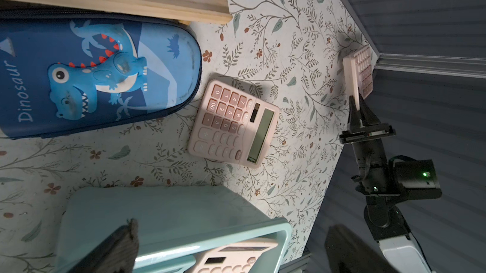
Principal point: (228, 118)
[request] Where would the calculator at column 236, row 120 be in the camera's coordinate system (x right, y down, z forward)? Give x, y, z in cm.
[reply] (1.3, -0.1, 34.2)
